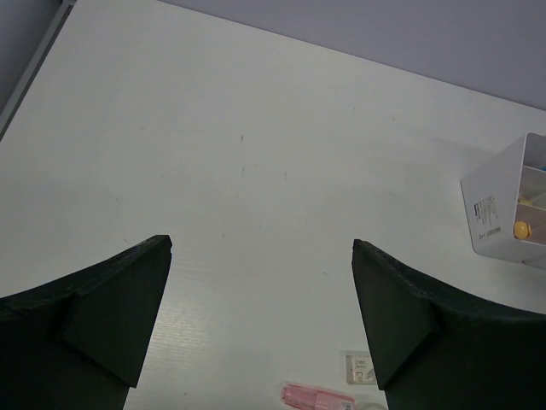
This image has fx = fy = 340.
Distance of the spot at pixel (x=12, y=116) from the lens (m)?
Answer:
The distance from the camera to the spot at pixel (x=12, y=116) is 0.442 m.
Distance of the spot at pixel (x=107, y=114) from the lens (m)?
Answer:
The distance from the camera to the spot at pixel (x=107, y=114) is 0.464 m.
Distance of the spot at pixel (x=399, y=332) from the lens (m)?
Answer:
The distance from the camera to the spot at pixel (x=399, y=332) is 0.093 m.
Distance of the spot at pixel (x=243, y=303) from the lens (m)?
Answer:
The distance from the camera to the spot at pixel (x=243, y=303) is 0.402 m.
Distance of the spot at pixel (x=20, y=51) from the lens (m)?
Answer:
The distance from the camera to the spot at pixel (x=20, y=51) is 0.485 m.
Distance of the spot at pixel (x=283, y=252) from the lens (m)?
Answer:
The distance from the camera to the spot at pixel (x=283, y=252) is 0.444 m.
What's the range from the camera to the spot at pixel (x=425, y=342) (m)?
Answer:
From the viewpoint of this photo, the spot at pixel (x=425, y=342) is 0.077 m away.
